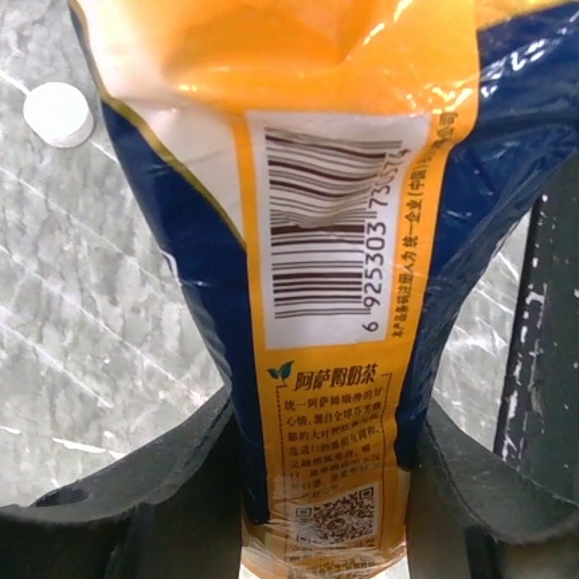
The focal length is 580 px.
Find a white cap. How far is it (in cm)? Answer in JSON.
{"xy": [58, 114], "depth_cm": 30.2}
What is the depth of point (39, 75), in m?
0.317
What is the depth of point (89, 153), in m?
0.312
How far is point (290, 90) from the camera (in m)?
0.055
